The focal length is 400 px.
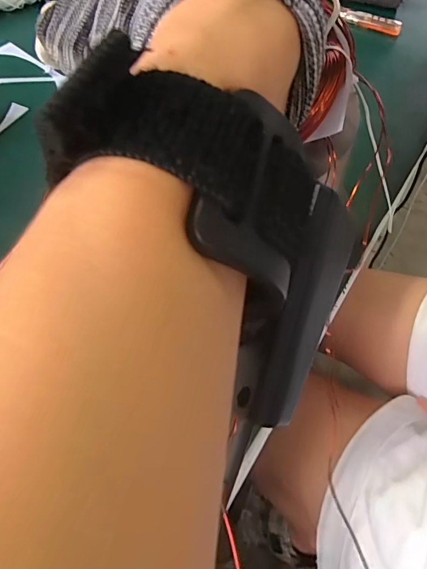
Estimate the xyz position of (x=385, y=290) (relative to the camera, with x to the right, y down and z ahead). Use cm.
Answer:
(22.5, 0.4, 50.0)

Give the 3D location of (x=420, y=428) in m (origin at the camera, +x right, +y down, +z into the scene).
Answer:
(0.215, 0.139, 0.419)

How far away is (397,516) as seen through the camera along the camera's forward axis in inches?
14.57

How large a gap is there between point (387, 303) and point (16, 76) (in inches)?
19.70

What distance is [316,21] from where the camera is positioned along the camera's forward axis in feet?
0.293

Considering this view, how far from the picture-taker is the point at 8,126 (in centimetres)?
40.0

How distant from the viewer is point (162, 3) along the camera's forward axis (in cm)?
9.2

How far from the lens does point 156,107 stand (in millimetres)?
65

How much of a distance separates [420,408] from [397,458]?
0.065 meters

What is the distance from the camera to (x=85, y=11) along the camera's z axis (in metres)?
0.147

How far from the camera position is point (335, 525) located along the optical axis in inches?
16.65

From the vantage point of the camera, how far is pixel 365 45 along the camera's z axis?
415 mm

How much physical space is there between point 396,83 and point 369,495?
1.355 feet

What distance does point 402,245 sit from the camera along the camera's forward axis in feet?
3.458

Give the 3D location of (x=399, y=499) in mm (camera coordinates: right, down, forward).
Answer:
(168, 179, 377)

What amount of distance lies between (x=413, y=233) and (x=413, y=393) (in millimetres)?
756
